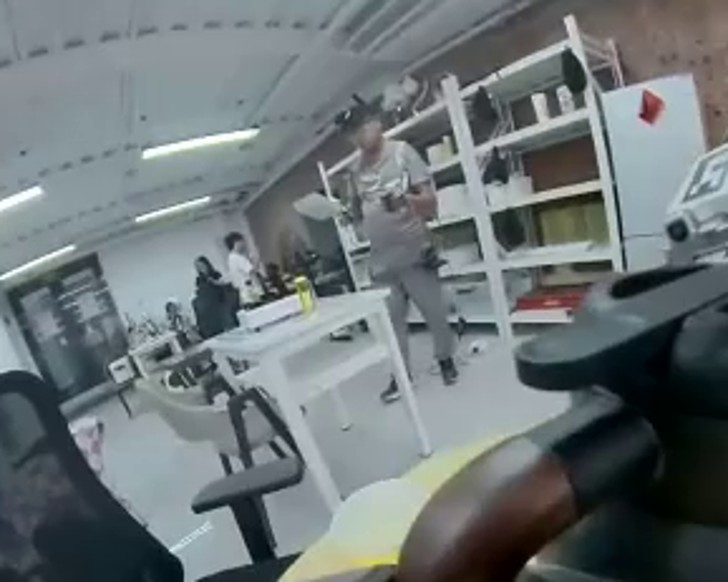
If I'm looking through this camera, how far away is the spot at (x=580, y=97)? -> Along the camera's viewing axis, the spot at (x=580, y=97) is 2.04 m out.
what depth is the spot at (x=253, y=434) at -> The estimated depth of the spot at (x=253, y=434) from the camera is 1.40 m.
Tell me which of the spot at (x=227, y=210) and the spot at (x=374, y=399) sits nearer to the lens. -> Measured from the camera, the closer of the spot at (x=227, y=210) and the spot at (x=374, y=399) is the spot at (x=374, y=399).
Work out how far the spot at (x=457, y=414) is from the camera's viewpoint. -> Measured from the camera, the spot at (x=457, y=414) is 1.98 m away.
